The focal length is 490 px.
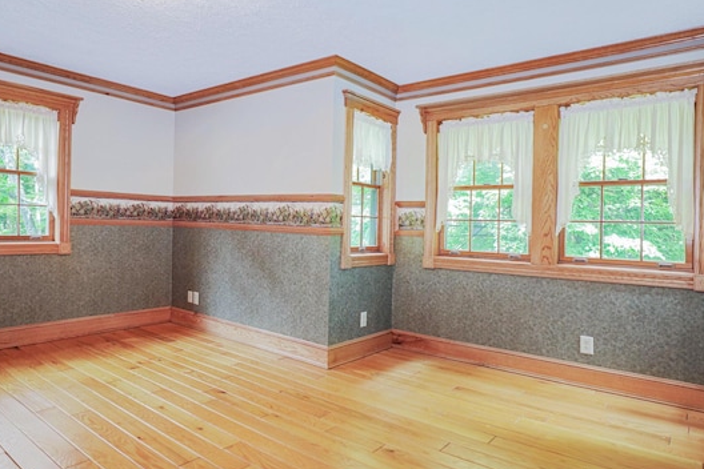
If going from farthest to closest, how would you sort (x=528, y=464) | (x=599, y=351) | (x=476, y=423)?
(x=599, y=351) → (x=476, y=423) → (x=528, y=464)

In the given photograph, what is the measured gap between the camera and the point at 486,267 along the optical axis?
4132mm

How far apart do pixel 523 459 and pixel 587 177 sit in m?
2.23

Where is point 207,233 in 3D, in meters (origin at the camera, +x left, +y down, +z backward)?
(1.46, -0.01, -4.86)

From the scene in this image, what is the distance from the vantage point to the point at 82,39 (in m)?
3.49

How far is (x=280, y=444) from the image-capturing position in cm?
252

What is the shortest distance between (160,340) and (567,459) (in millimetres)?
3457

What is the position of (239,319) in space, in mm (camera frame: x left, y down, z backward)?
(1062, 797, -4538)

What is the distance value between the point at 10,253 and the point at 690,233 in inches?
204

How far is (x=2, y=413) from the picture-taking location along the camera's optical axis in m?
2.70

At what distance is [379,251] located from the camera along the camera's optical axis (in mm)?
4619

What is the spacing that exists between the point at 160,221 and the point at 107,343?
4.61ft

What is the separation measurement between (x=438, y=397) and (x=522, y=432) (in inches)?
24.7

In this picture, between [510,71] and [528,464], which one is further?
[510,71]

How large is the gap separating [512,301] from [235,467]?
8.58ft

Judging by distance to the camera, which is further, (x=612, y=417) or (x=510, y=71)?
(x=510, y=71)

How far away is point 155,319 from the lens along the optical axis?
508 centimetres

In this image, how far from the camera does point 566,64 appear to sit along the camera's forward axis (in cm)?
379

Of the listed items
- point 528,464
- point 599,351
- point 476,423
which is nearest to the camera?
point 528,464

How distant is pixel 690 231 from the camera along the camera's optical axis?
339 cm

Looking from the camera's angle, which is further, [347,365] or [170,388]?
[347,365]

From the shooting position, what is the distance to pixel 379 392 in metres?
3.38

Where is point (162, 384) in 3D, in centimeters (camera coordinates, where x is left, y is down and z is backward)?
(132, 104, -332)
